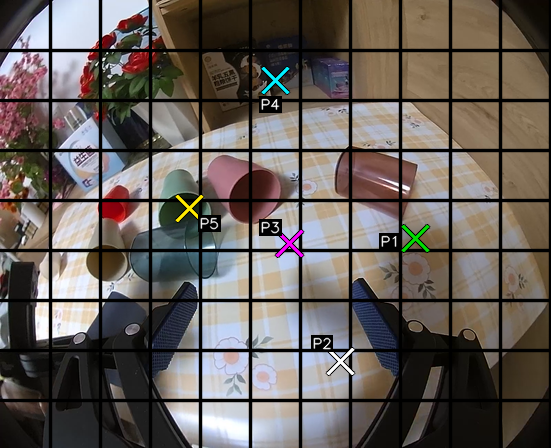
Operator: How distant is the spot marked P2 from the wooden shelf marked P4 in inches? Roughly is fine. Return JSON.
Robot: {"value_in": 30}
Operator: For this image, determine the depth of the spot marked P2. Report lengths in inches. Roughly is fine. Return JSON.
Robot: {"value_in": 6}
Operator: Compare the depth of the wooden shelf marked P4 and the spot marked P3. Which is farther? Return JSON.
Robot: {"value": "wooden shelf marked P4"}
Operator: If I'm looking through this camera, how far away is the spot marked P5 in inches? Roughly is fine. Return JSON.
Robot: {"value_in": 12}
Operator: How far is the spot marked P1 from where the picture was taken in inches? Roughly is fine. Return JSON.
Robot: {"value_in": 8}
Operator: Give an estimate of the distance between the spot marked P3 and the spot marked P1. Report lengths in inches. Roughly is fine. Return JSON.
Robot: {"value_in": 6}
